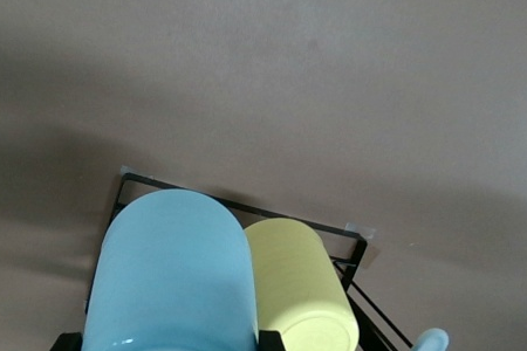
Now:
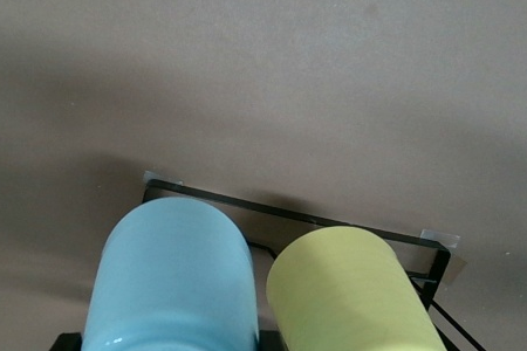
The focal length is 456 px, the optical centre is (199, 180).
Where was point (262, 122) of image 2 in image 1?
[222, 129]
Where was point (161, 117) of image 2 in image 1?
[138, 121]
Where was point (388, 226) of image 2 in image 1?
[319, 219]
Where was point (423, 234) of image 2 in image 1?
[347, 227]
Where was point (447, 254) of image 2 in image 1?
[365, 243]
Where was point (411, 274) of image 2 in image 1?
[335, 259]
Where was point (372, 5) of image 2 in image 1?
[314, 40]
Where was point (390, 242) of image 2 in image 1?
[319, 232]
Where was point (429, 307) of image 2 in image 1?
[349, 286]
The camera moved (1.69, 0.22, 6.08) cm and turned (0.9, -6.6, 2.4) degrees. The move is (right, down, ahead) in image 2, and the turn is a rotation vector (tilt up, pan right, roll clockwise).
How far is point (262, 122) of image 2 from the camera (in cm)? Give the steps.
Same point in image 1: (222, 129)
Lens distortion: small
With the camera's turn undone = (222, 129) rotated by (-0.9, 6.6, -2.4) degrees = (273, 134)
Disparity in y = 134 - 122 = 12 px
Pixels from centre = 134 - 180 = -46 px
Depth = (focal length * move down - pixels from centre * move ahead) / disparity = (456 * 0.22 - (-46) * 6.08) / 12 = (100.32 - (-279.68)) / 12 = 380 / 12 = 31.7 cm
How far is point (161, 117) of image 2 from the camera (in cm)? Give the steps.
Same point in image 1: (138, 121)
Lens distortion: small
With the camera's turn undone = (138, 121) rotated by (-0.9, 6.6, -2.4) degrees = (189, 130)
Disparity in x = 189 - 161 = 28 px
Pixels from centre = 189 - 199 = -10 px
Depth = (focal length * move right - pixels from centre * move ahead) / disparity = (456 * 1.69 - (-10) * 6.08) / 28 = (770.64 - (-60.8)) / 28 = 831.44 / 28 = 29.7 cm
